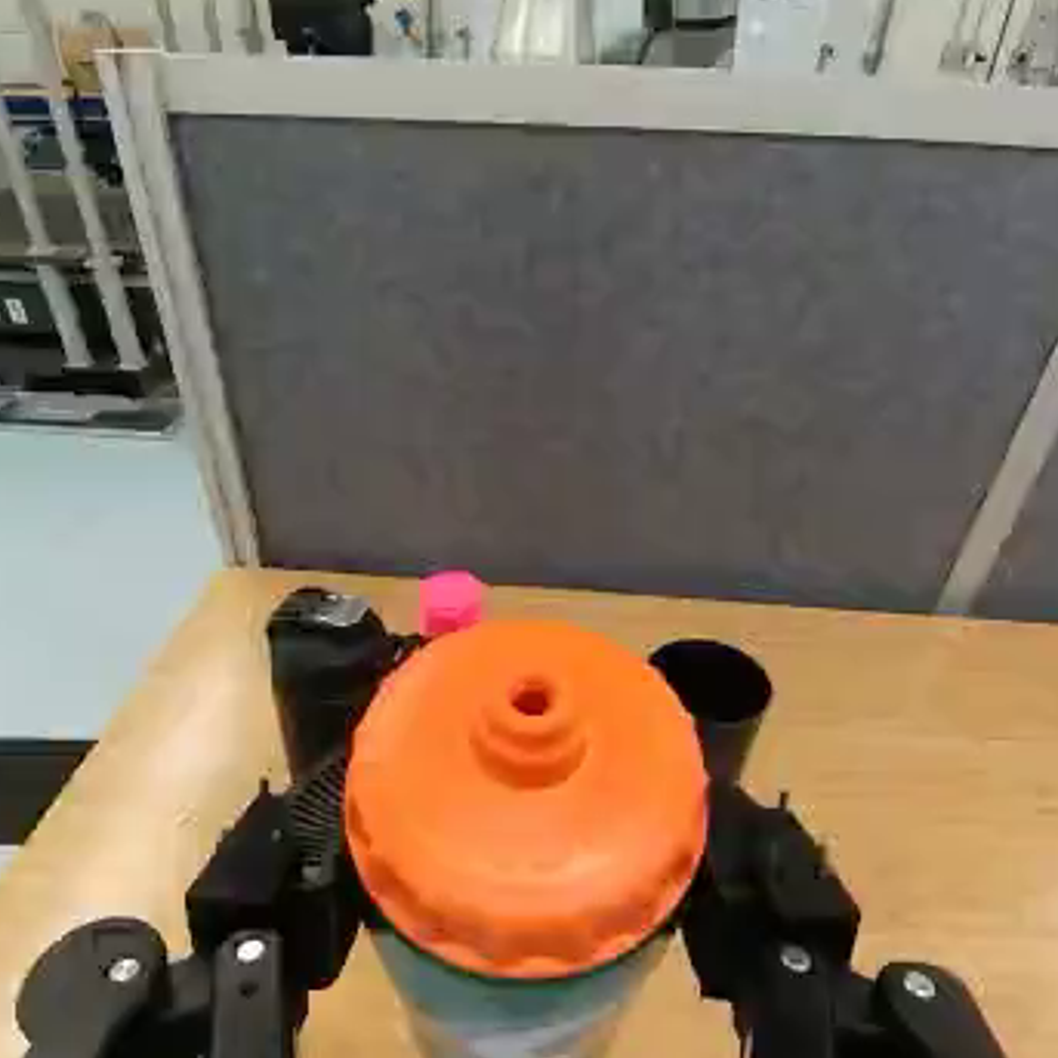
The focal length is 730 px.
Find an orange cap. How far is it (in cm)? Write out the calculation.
Position in the image: (525, 806)
Endpoints: (347, 798), (704, 798)
Size in the image = 704 - 347 = 357 px
Physical size ≈ 6.4 cm
Depth = focal length · physical size / size in the image = 730 · 6.4 / 357 = 13.1 cm
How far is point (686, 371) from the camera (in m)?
0.728
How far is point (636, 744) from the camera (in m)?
0.131
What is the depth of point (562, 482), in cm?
81.1
